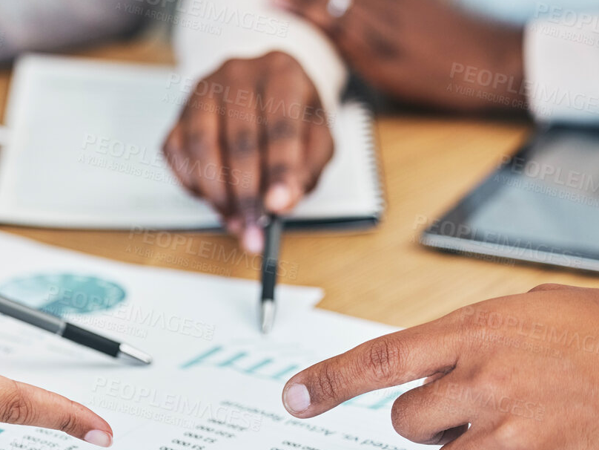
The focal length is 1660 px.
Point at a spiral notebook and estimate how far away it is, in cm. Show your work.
Position in the image: (123, 162)
Edge pixels: (4, 139), (381, 186)
Size in the image = sqrt((381 - 4)^2 + (186 - 139)^2) = 380 px
True size: about 20.1 cm
Depth = focal length * true size / size in the image = 1660 * 20.1 / 380 = 87.8 cm
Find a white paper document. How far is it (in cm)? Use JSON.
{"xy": [202, 445], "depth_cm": 61.0}
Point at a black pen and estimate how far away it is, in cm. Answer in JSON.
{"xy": [49, 322], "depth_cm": 66.1}
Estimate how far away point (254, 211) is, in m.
0.766
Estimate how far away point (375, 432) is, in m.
0.624
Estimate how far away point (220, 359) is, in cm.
67.1
